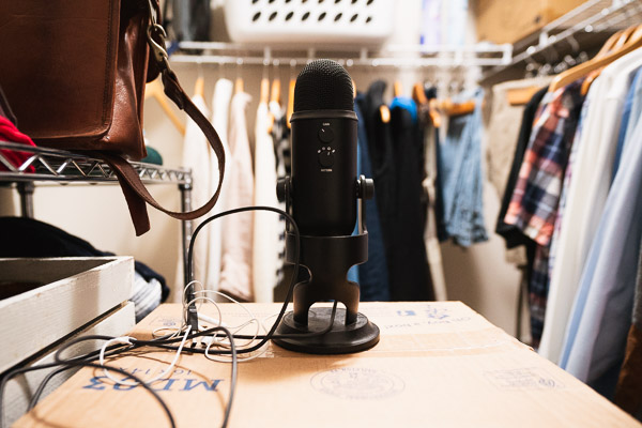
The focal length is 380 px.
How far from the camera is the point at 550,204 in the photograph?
0.89 m

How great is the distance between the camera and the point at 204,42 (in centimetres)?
121

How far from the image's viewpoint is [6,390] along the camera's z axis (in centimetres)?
32

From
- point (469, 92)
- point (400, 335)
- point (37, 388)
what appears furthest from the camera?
point (469, 92)

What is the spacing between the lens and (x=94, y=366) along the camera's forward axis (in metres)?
0.37

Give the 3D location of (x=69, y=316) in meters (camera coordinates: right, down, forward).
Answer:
(-0.27, 0.11, 0.40)

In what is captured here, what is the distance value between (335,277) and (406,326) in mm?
160

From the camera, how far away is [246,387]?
36 cm

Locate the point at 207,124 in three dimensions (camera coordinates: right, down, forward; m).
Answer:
(-0.16, -0.13, 0.53)

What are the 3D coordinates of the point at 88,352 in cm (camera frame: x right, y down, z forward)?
(-26, 16, 43)

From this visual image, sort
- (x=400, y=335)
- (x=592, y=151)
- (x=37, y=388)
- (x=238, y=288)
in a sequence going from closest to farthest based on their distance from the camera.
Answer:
(x=37, y=388), (x=400, y=335), (x=592, y=151), (x=238, y=288)

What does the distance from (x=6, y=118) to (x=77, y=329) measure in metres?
0.24

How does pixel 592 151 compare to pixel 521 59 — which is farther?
pixel 521 59

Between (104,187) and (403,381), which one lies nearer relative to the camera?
(403,381)

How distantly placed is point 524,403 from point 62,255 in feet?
2.24

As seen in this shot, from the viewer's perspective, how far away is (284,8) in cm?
108

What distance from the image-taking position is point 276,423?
1.00ft

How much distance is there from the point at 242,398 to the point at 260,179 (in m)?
0.76

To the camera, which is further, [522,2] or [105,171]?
[522,2]

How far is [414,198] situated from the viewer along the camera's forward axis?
109 centimetres

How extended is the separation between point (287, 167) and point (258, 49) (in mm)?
409

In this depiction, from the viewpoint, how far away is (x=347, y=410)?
12.6 inches

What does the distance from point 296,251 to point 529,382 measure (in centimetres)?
27
